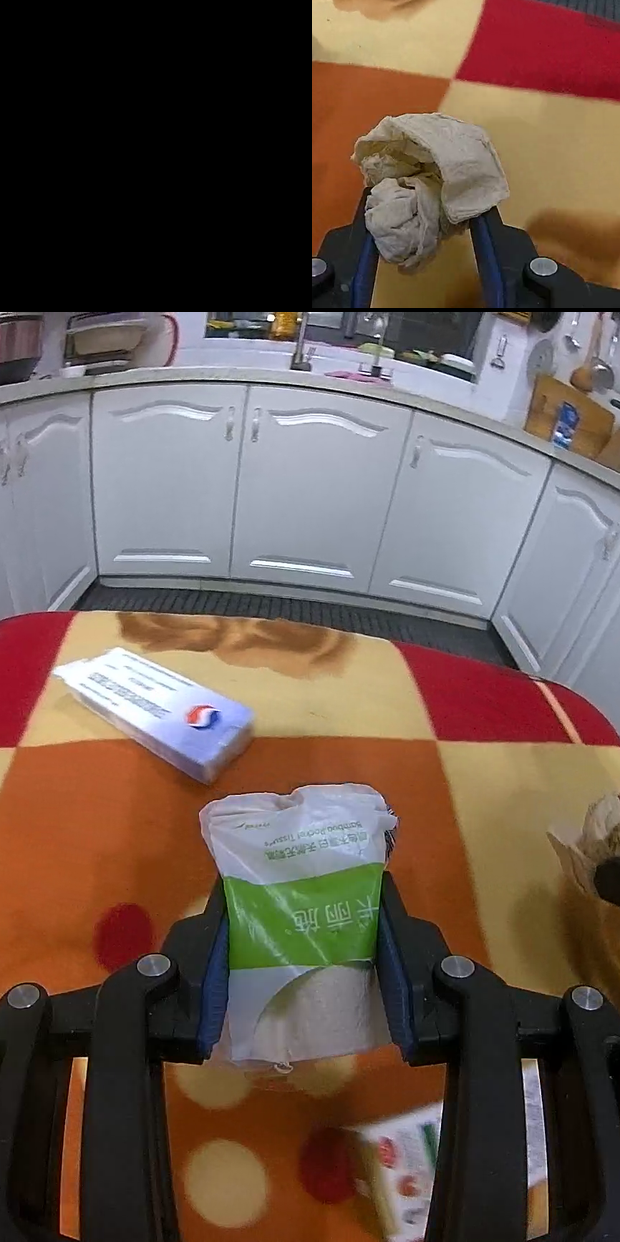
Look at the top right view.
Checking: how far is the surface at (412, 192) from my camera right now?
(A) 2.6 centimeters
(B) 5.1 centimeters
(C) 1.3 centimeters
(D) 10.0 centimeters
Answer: D
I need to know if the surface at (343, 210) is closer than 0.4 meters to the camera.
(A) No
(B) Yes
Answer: B
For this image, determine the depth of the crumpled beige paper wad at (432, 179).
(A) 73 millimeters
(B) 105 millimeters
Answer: B
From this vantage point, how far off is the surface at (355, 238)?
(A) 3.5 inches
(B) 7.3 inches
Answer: A
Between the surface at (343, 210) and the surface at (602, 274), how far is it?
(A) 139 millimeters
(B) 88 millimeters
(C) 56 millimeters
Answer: A
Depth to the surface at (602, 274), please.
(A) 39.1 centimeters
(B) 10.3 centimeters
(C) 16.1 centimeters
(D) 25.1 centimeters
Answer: C
